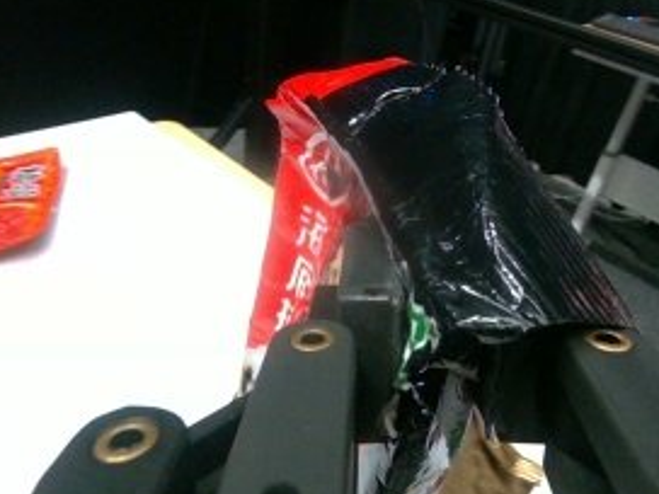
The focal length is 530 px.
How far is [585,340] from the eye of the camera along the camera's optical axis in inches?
2.75

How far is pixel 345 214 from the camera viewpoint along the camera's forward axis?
0.125m

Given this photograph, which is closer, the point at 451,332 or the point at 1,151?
the point at 451,332

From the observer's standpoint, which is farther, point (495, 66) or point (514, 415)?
point (495, 66)

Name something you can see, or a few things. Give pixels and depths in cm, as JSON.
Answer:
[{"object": "foil", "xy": [447, 209], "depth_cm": 8.6}]

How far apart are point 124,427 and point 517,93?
7.613ft

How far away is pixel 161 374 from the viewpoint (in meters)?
0.427

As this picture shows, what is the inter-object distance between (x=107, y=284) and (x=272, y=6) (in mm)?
1305

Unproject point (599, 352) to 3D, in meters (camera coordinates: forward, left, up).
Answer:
(0.067, -0.036, -0.014)

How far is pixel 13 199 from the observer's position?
0.567m

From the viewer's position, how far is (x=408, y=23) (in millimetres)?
1495

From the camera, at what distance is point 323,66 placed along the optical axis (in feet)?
5.544

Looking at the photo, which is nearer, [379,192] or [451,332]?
[451,332]

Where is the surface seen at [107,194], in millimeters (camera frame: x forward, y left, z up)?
(613, 247, 59)

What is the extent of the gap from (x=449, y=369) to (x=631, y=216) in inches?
88.32

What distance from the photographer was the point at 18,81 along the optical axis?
1.297 meters

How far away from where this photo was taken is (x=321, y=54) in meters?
1.678

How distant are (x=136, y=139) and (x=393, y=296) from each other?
709mm
